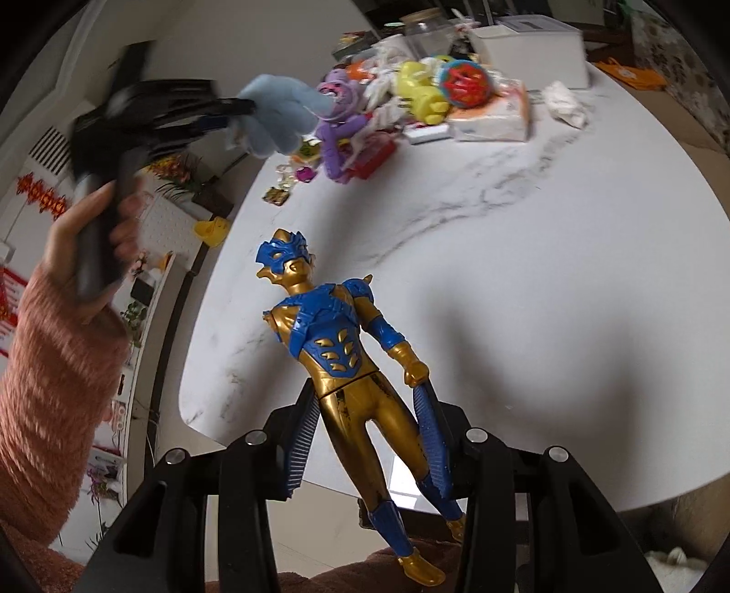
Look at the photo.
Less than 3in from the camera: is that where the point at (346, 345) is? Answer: no
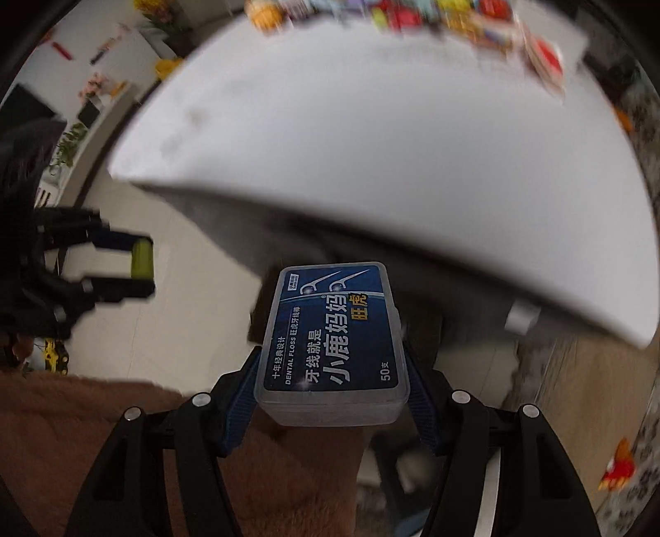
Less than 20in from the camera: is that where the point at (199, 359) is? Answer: no
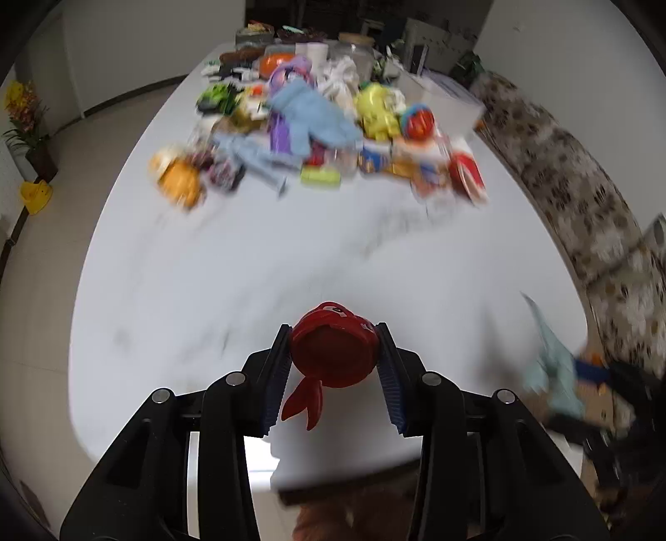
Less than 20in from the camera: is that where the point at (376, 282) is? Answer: yes
